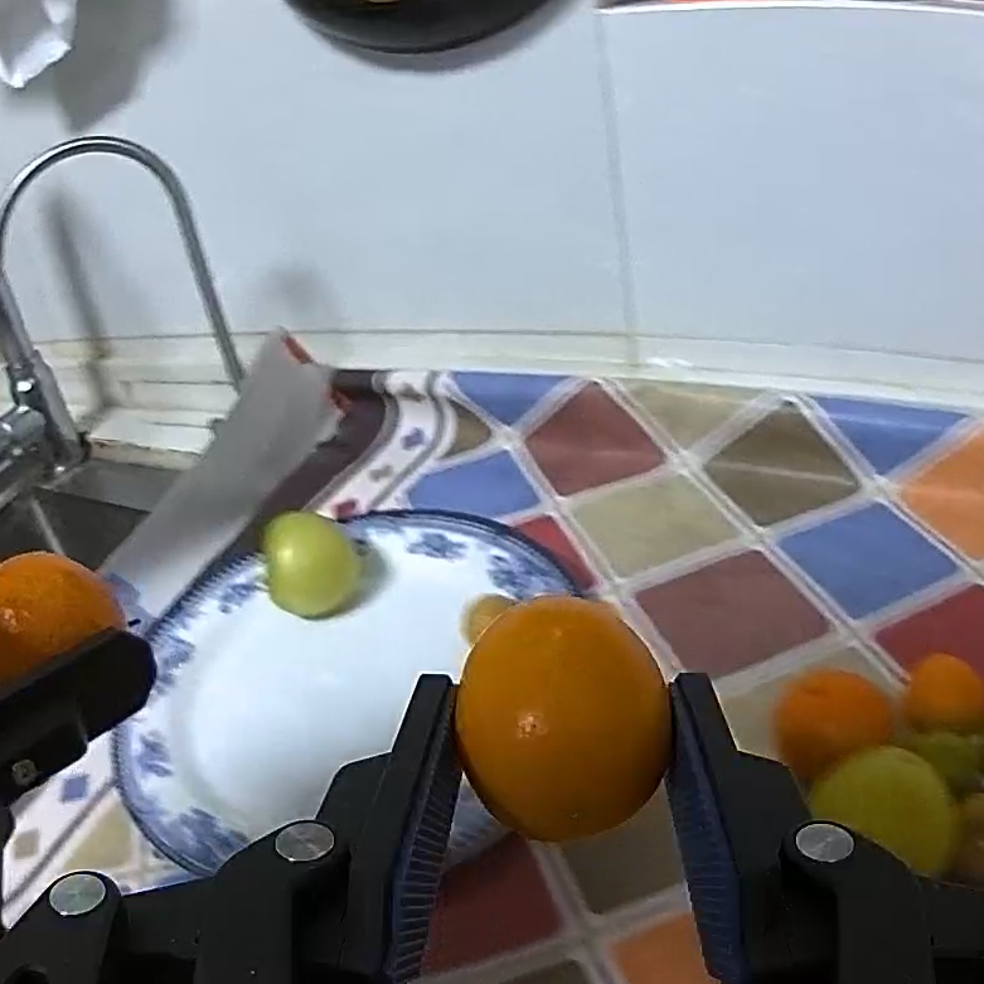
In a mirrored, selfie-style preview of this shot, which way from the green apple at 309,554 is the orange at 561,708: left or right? Left
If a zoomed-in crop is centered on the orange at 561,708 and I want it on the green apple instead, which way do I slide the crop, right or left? Left
